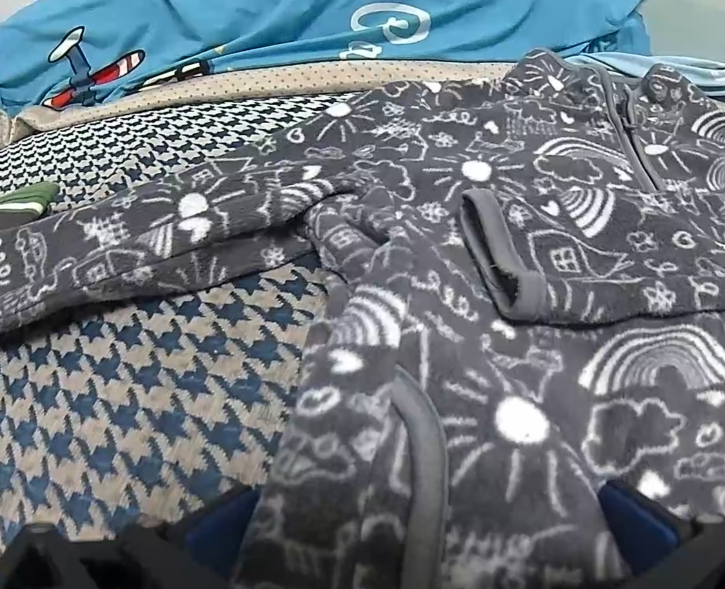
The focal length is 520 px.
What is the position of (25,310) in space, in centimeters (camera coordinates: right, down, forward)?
(-16.4, 0.1, 21.1)

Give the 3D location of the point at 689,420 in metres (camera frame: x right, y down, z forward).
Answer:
(0.110, 0.040, 0.145)

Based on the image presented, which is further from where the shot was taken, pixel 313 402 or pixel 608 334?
pixel 608 334

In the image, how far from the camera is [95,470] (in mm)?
170

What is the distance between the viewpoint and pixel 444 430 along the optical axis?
143 mm

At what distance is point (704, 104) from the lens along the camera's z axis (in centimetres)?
33.1

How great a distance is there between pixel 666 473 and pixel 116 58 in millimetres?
647

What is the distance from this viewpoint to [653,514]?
0.302 feet

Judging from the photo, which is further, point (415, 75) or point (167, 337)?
point (415, 75)

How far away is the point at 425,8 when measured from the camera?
17.25 inches

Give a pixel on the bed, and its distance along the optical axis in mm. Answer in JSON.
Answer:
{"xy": [93, 419], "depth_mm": 190}

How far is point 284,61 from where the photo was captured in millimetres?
472

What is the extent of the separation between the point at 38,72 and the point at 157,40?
19.7cm

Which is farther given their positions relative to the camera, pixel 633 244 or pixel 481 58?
pixel 481 58

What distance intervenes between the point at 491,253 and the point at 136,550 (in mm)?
188

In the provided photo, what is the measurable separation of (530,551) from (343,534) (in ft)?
0.16

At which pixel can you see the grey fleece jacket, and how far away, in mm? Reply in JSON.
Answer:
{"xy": [555, 323], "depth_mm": 193}

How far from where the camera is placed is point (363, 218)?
0.24 m

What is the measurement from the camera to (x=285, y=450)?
0.14 meters
